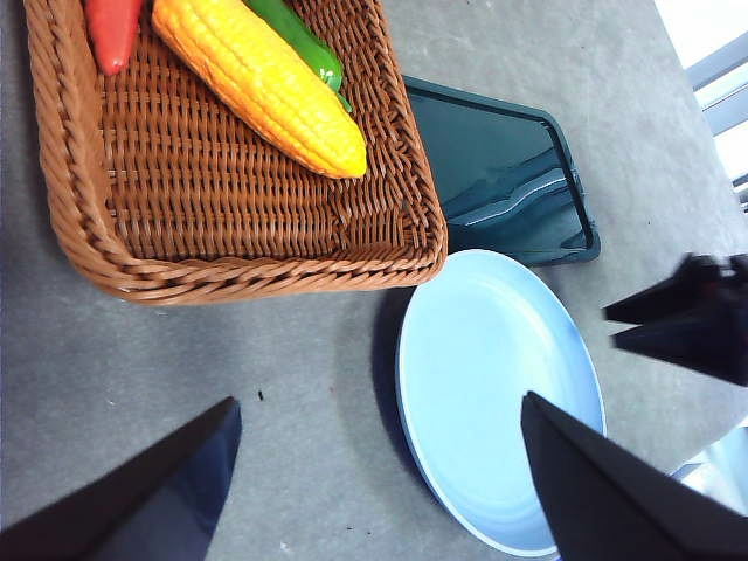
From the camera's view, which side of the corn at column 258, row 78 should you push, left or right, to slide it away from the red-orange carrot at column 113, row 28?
Left
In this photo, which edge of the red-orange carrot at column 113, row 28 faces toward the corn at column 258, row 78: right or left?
Right
